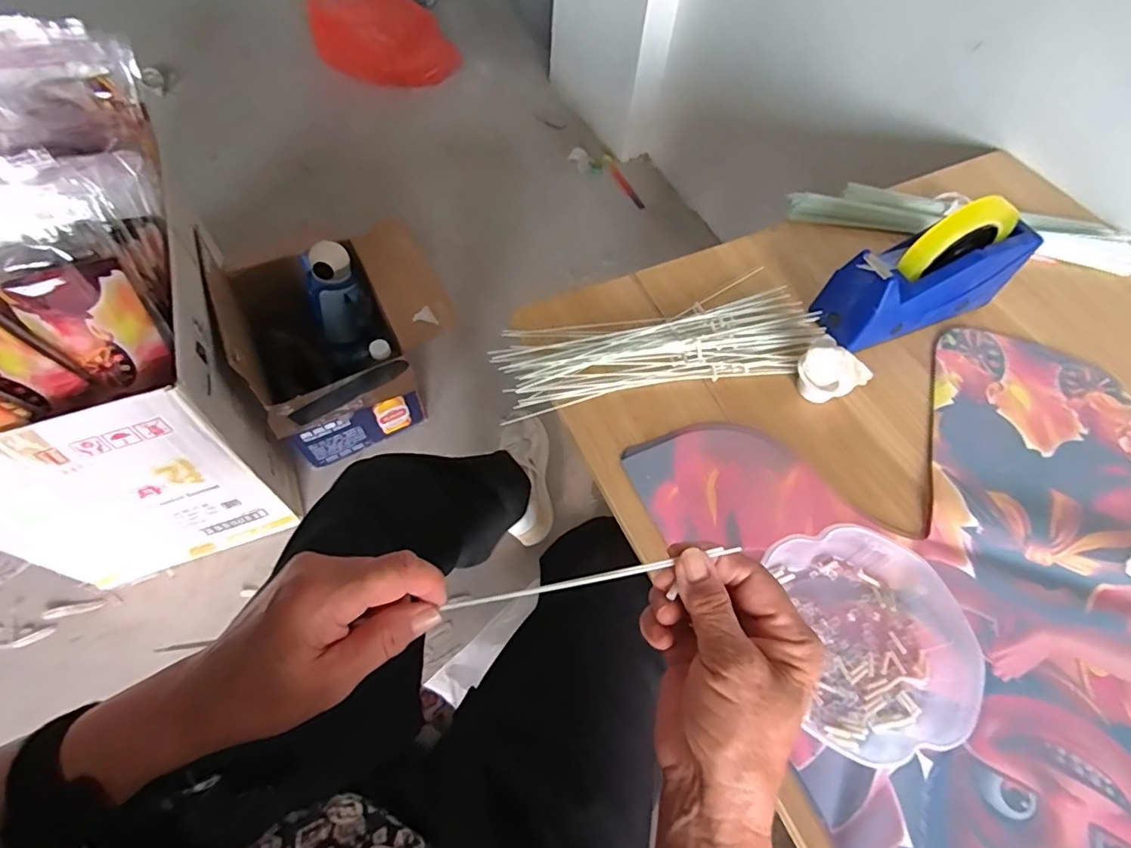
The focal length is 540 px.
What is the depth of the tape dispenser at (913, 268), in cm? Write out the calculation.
Edge pixels: (820, 326), (1032, 228)
Physical size ≈ 24.0 cm
Apparent size = √((1032 − 820)² + (326 − 228)²) = 234 px
Depth = focal length × physical size ÷ apparent size = 540 × 24.0 ÷ 234 = 55.4 cm
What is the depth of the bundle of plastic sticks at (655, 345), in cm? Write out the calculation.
Edge pixels: (498, 370), (814, 313)
Physical size ≈ 33.6 cm
Apparent size = √((814 − 498)² + (370 − 313)²) = 321 px
Depth = focal length × physical size ÷ apparent size = 540 × 33.6 ÷ 321 = 56.5 cm
